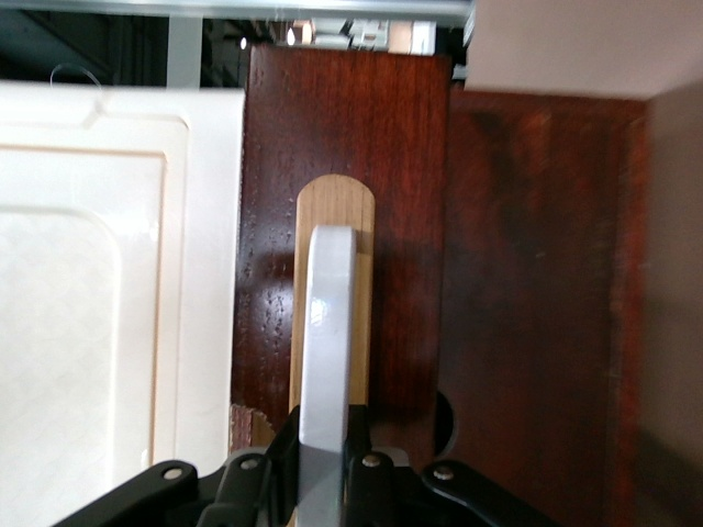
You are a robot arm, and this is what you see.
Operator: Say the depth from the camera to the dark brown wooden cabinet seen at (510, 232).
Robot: 21 cm
